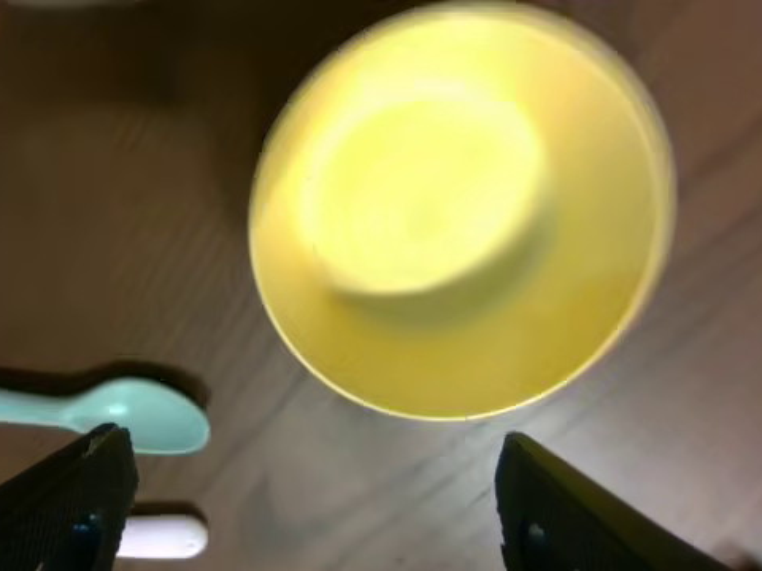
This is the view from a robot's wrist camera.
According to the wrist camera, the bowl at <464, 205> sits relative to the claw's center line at 21 mm up.
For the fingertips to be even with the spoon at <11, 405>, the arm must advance 90 mm.
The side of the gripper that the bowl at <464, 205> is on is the right.
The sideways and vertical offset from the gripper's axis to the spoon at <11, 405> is 117 mm left and 56 mm down.
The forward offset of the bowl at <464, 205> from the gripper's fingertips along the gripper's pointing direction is 106 mm.
